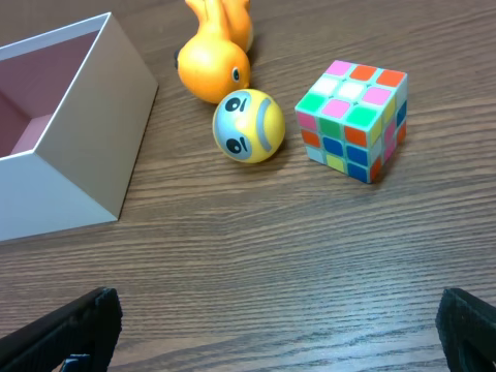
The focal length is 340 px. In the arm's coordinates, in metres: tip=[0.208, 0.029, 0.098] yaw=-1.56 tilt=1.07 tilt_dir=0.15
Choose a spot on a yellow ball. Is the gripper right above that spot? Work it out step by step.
Yellow ball: at (248, 119)
Spot straight below the gripper: (324, 364)
Offset right in the image ≈ -0.035 m
Offset up in the image ≈ 0.153 m
Image right, in the arm's axes = (cos(yaw), sin(yaw)) = (cos(-1.56), sin(-1.56)) = (0.011, -1.000)
Image up, in the arm's axes = (-sin(yaw), cos(yaw)) = (1.000, 0.011)
Move = offset right · image right + offset up · image up = -0.035 · (0.011, -1.000) + 0.153 · (1.000, 0.011) = (0.153, 0.037) m
New position = tip + move = (0.208, 0.029) + (0.153, 0.037) = (0.361, 0.066) m
Distance to move = √(0.153² + 0.037²) = 0.157 m
Lined up (within 0.02 m)? 0.157 ≥ 0.02, so no
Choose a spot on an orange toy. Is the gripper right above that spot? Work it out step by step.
Orange toy: at (211, 58)
Spot straight below the gripper: (324, 364)
Offset right in the image ≈ -0.075 m
Offset up in the image ≈ 0.243 m
Image right, in the arm's axes = (cos(yaw), sin(yaw)) = (cos(-1.56), sin(-1.56)) = (0.011, -1.000)
Image up, in the arm's axes = (-sin(yaw), cos(yaw)) = (1.000, 0.011)
Move = offset right · image right + offset up · image up = -0.075 · (0.011, -1.000) + 0.243 · (1.000, 0.011) = (0.242, 0.078) m
New position = tip + move = (0.208, 0.029) + (0.242, 0.078) = (0.450, 0.107) m
Distance to move = √(0.242² + 0.078²) = 0.254 m
Lined up (within 0.02 m)? 0.254 ≥ 0.02, so no
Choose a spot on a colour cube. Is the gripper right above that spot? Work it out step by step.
Colour cube: at (351, 110)
Spot straight below the gripper: (324, 364)
Offset right in the image ≈ 0.035 m
Offset up in the image ≈ 0.137 m
Image right, in the arm's axes = (cos(yaw), sin(yaw)) = (cos(-1.56), sin(-1.56)) = (0.011, -1.000)
Image up, in the arm's axes = (-sin(yaw), cos(yaw)) = (1.000, 0.011)
Move = offset right · image right + offset up · image up = 0.035 · (0.011, -1.000) + 0.137 · (1.000, 0.011) = (0.137, -0.033) m
New position = tip + move = (0.208, 0.029) + (0.137, -0.033) = (0.345, -0.004) m
Distance to move = √(0.137² + (-0.033)²) = 0.141 m
Lined up (within 0.02 m)? 0.141 ≥ 0.02, so no
